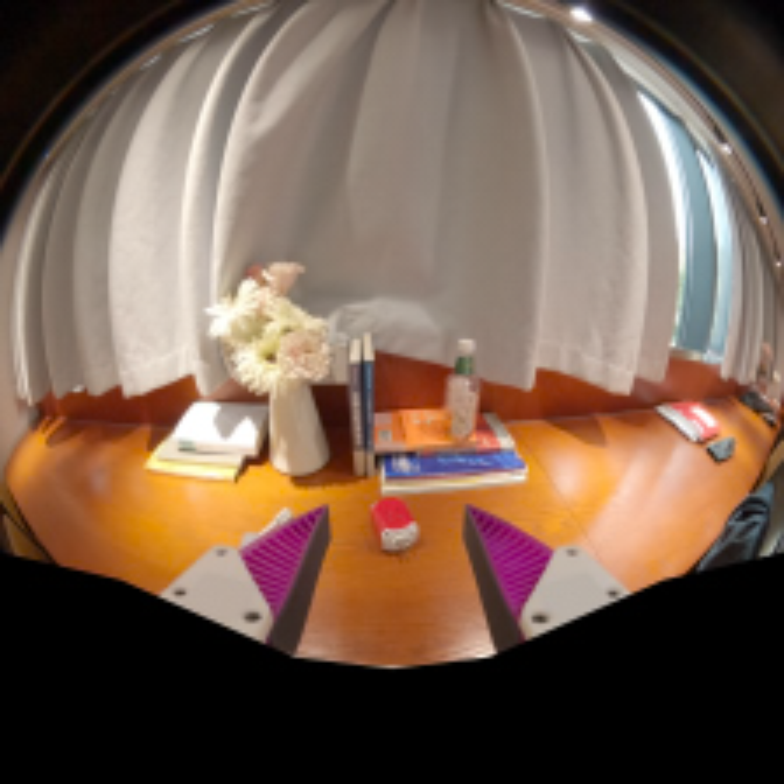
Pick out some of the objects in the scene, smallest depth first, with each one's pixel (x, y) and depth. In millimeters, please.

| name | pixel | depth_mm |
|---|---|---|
| red and white object | [397, 530] | 406 |
| flower bouquet | [271, 344] | 443 |
| yellow book | [155, 463] | 539 |
| white book | [442, 484] | 548 |
| clear plastic bottle | [463, 386] | 561 |
| white flower vase | [299, 446] | 562 |
| white book | [169, 453] | 565 |
| blue book | [411, 463] | 583 |
| white book | [229, 428] | 601 |
| orange book | [421, 428] | 643 |

